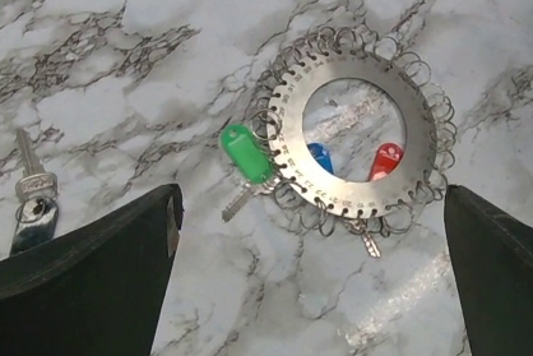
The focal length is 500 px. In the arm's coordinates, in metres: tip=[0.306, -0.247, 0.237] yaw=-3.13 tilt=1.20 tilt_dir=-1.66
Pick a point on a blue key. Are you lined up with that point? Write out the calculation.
Blue key: at (319, 151)
Going straight down, the gripper lands at: (244, 255)
Offset right in the image: about 0.053 m
Offset up in the image: about 0.077 m
Image right, in the arm's axes = (cos(yaw), sin(yaw)) = (cos(-3.13), sin(-3.13)) = (-1.000, -0.012)
Image up, in the arm's axes = (-sin(yaw), cos(yaw)) = (0.012, -1.000)
Move = offset right * image right + offset up * image up = 0.053 * (-1.000, -0.012) + 0.077 * (0.012, -1.000) = (-0.052, -0.078) m
Goal = tip + move = (0.306, -0.247) + (-0.052, -0.078) = (0.254, -0.325) m
Length of the move = sqrt((-0.052)^2 + (-0.078)^2) = 0.094 m
Lined up (within 0.02 m)? 0.094 >= 0.02, so no
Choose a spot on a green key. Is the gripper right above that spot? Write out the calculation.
Green key: at (240, 144)
Going straight down, the gripper lands at: (244, 255)
Offset right in the image: about -0.007 m
Offset up in the image: about 0.079 m
Image right, in the arm's axes = (cos(yaw), sin(yaw)) = (cos(-3.13), sin(-3.13)) = (-1.000, -0.012)
Image up, in the arm's axes = (-sin(yaw), cos(yaw)) = (0.012, -1.000)
Move = offset right * image right + offset up * image up = -0.007 * (-1.000, -0.012) + 0.079 * (0.012, -1.000) = (0.008, -0.079) m
Goal = tip + move = (0.306, -0.247) + (0.008, -0.079) = (0.314, -0.326) m
Length of the move = sqrt(0.008^2 + (-0.079)^2) = 0.079 m
Lined up (within 0.02 m)? 0.079 >= 0.02, so no
